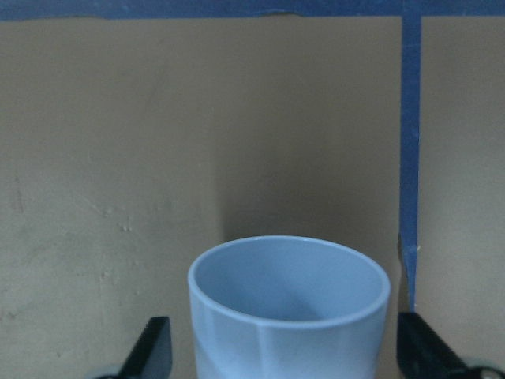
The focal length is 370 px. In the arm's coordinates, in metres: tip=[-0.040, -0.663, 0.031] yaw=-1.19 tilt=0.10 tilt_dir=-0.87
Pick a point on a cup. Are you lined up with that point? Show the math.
Cup: at (286, 307)
Spot straight below the gripper: (274, 304)
Offset right in the image ≈ 0.006 m
Offset up in the image ≈ -0.001 m
Image right, in the arm's axes = (cos(yaw), sin(yaw)) = (cos(-1.19), sin(-1.19)) = (0.372, -0.928)
Image up, in the arm's axes = (-sin(yaw), cos(yaw)) = (0.928, 0.372)
Move = offset right × image right + offset up × image up = 0.006 × (0.372, -0.928) + (-0.001) × (0.928, 0.372) = (0.001, -0.006) m
Goal = tip + move = (-0.040, -0.663) + (0.001, -0.006) = (-0.039, -0.669) m
Distance to move = √(0.001² + (-0.006)²) = 0.006 m
Lined up (within 0.02 m)? 0.006 < 0.02, so yes
